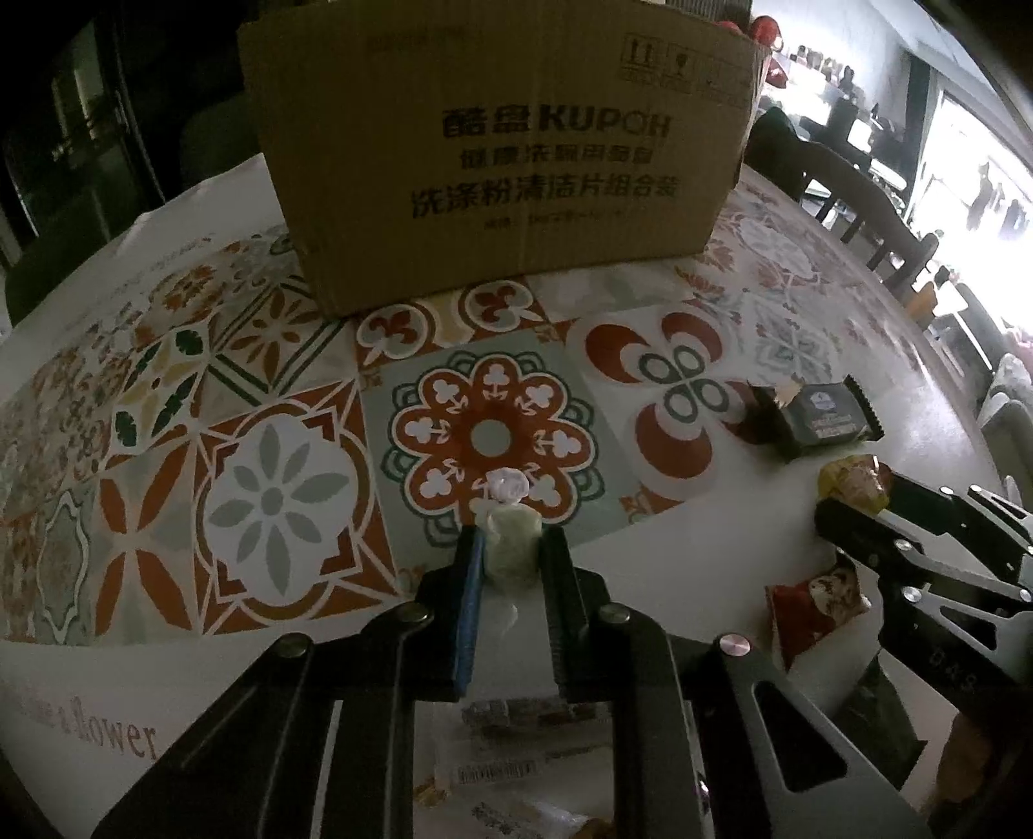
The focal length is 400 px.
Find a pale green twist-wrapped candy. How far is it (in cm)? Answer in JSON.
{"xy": [514, 525], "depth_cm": 11.8}
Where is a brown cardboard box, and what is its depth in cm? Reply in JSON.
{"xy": [443, 144], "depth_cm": 11.5}
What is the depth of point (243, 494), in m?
0.133
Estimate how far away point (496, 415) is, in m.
0.153
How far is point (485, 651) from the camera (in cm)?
11.0
